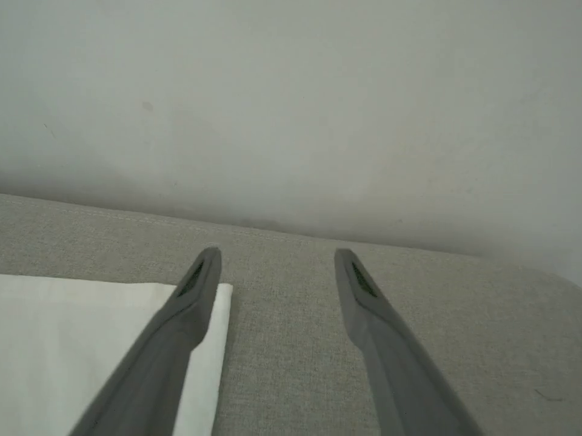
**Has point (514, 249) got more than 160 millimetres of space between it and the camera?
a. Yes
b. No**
a

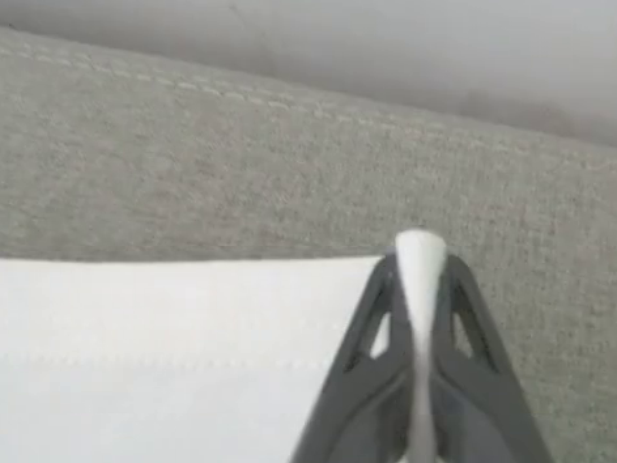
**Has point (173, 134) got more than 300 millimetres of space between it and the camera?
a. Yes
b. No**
b

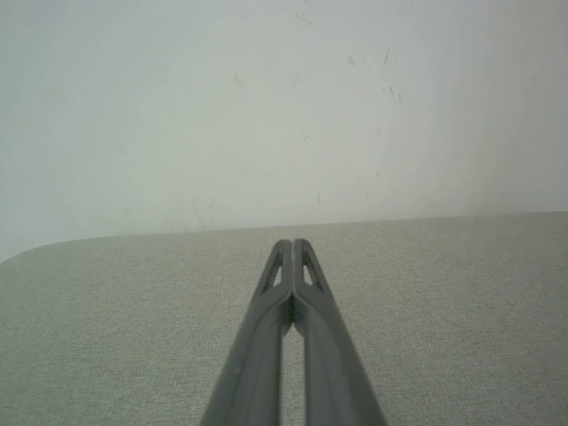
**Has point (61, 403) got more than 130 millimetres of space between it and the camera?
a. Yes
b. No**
a

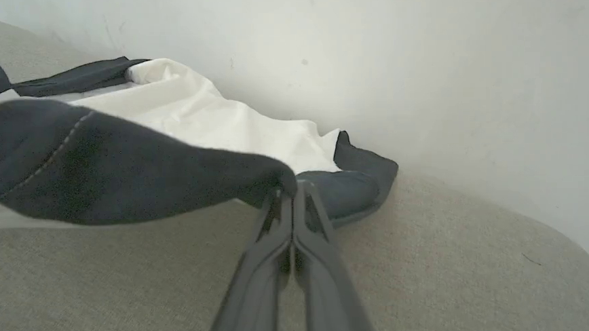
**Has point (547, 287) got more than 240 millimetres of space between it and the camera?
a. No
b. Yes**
b

